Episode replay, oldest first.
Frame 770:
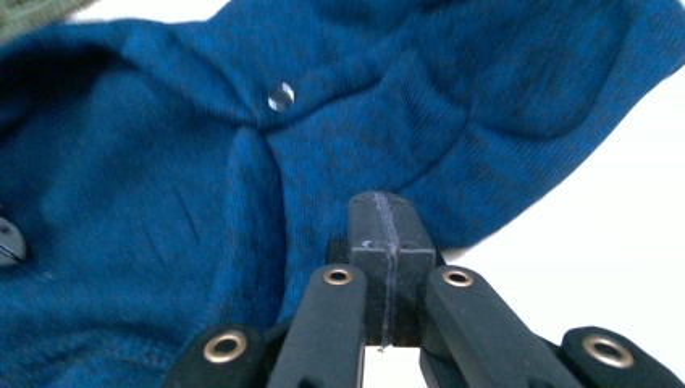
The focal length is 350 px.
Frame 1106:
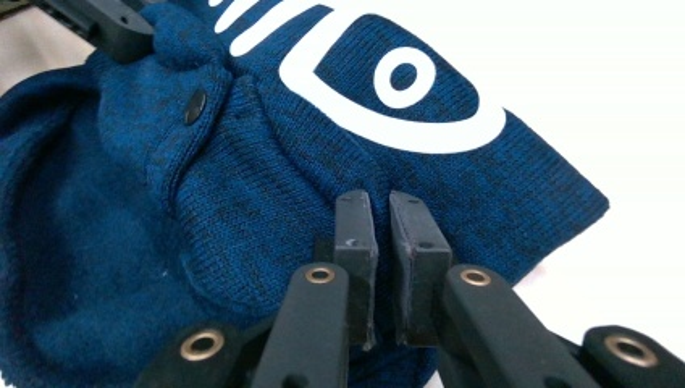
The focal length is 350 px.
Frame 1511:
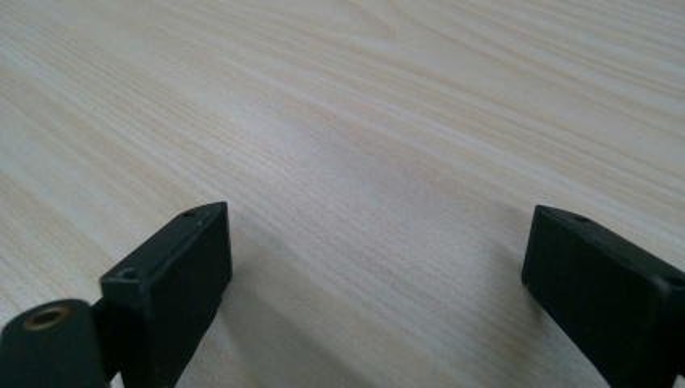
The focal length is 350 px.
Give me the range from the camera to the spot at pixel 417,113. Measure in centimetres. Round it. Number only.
13

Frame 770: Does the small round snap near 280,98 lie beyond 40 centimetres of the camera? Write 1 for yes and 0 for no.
0

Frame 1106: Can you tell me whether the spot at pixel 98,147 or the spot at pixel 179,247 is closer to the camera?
spot at pixel 179,247

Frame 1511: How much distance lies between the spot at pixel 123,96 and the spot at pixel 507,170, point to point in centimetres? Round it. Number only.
15

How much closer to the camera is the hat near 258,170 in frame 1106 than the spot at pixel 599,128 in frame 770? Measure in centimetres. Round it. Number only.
4

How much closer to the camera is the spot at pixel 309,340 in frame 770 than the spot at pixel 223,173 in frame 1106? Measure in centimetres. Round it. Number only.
5

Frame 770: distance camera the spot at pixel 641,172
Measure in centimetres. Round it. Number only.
14

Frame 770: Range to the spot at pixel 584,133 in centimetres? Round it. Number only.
14

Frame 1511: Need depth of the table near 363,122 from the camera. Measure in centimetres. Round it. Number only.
13

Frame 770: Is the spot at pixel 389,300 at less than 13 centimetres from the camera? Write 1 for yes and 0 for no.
1

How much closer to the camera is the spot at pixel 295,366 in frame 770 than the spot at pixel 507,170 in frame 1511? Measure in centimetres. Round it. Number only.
7

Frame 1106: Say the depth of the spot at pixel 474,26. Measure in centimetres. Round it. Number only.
21

